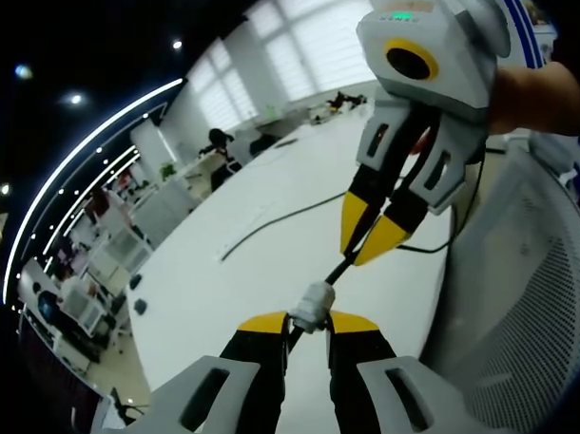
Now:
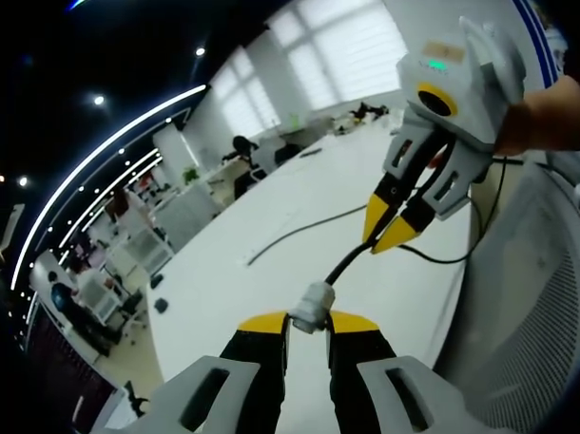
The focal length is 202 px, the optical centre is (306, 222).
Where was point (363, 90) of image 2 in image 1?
[341, 80]
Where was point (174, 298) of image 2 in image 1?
[153, 298]
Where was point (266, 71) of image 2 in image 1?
[244, 63]
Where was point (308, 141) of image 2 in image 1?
[284, 131]
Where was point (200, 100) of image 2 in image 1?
[176, 94]
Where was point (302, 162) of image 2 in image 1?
[278, 153]
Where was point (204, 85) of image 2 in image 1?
[181, 79]
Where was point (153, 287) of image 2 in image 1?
[133, 288]
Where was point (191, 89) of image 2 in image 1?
[168, 83]
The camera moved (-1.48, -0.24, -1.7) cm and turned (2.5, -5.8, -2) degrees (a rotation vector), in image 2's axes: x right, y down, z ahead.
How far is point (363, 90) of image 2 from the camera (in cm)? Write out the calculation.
In image 1: (341, 80)
Lens distortion: too large to triangulate
Estimated depth ≈ 188.9 cm
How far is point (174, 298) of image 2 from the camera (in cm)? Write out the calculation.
In image 1: (153, 298)
Lens distortion: too large to triangulate
Estimated depth ≈ 60.2 cm
